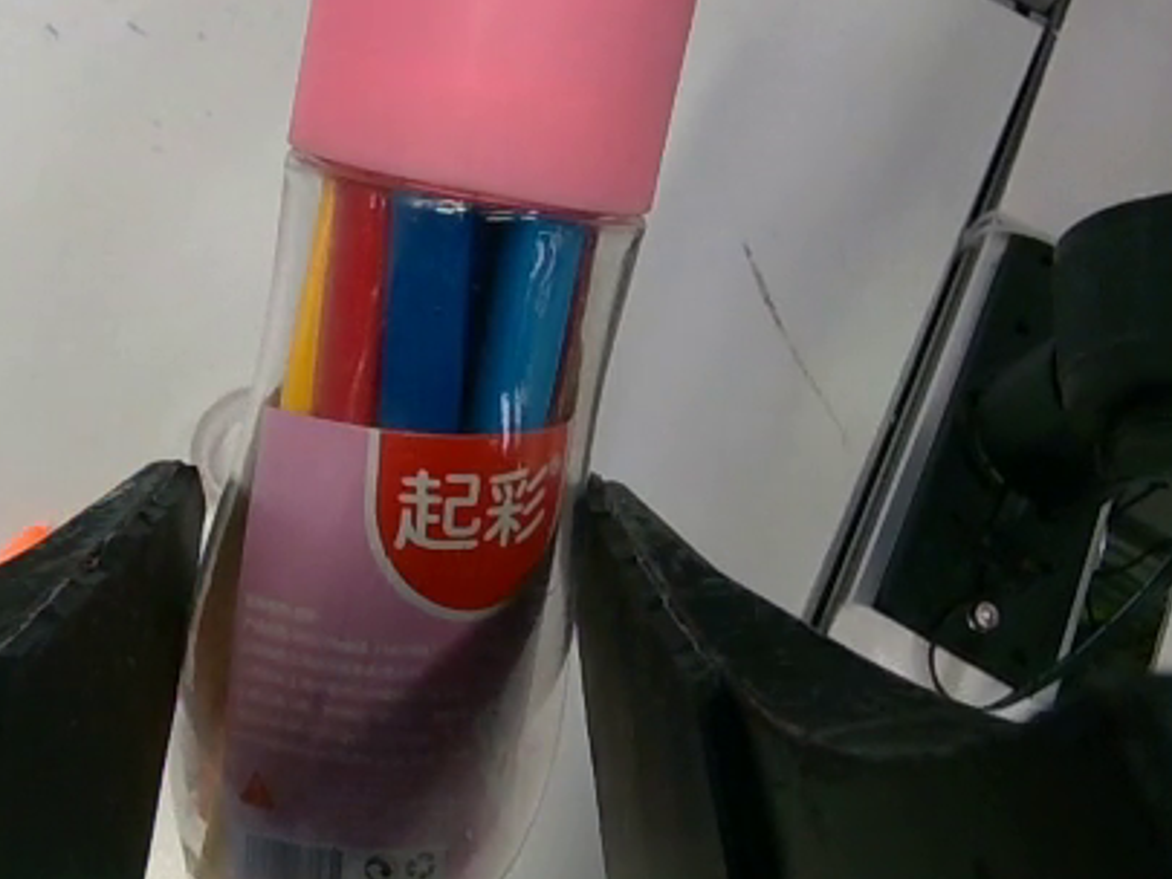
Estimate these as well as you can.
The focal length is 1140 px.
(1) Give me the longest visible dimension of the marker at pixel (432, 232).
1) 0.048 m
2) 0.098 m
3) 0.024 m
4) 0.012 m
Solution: 3
